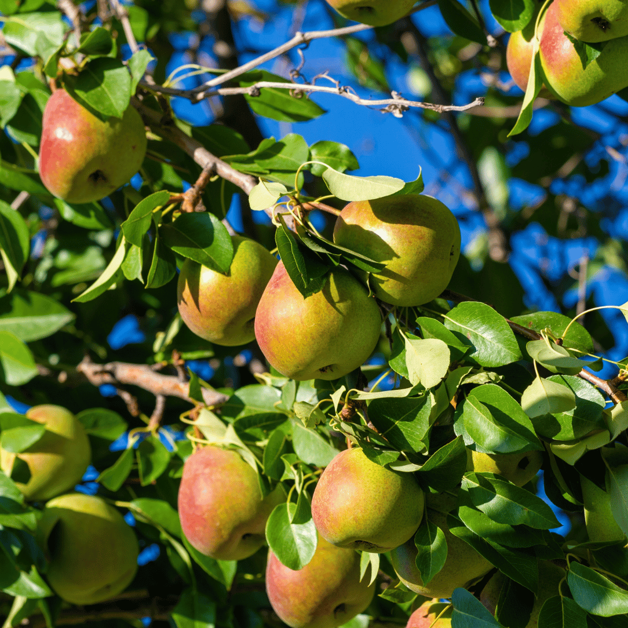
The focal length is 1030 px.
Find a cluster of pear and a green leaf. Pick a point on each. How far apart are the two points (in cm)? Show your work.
Cluster of pear: at (340, 299), depth ≈ 59.0 cm
Green leaf: at (507, 501), depth ≈ 55.8 cm
Gap in the image plane ≈ 14.2 cm
Depth gap = 59.0 - 55.8 = 3.2 cm
Straight-line distance = √(gap in the image plane² + depth gap²) = √(14.2² + 3.2²) = 14.6 cm
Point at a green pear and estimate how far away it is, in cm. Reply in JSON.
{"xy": [404, 244], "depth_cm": 59.0}
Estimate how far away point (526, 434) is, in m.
0.553
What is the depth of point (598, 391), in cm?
56.4
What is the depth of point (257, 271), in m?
0.669
